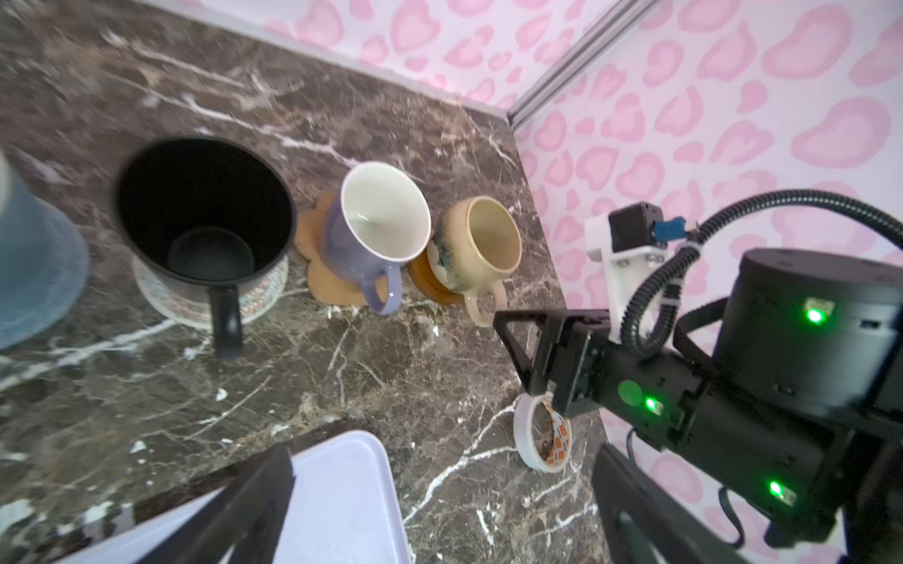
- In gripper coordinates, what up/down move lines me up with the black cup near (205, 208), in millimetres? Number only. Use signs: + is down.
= -26
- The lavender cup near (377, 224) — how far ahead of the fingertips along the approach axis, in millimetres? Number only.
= 284
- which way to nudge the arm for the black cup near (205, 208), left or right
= left
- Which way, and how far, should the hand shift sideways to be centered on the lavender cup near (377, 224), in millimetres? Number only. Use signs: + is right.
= -65
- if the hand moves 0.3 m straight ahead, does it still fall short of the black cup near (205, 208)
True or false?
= False
